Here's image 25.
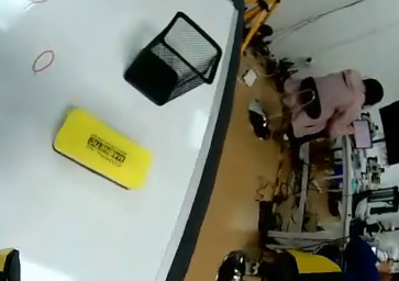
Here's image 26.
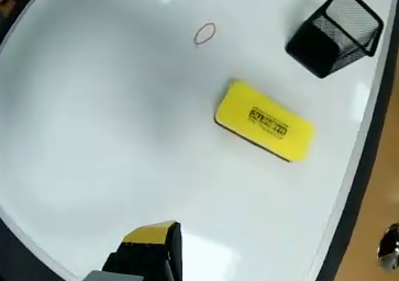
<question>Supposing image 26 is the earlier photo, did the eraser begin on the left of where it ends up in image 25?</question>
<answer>No.</answer>
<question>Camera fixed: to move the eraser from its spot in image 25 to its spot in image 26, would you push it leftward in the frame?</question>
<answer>No.</answer>
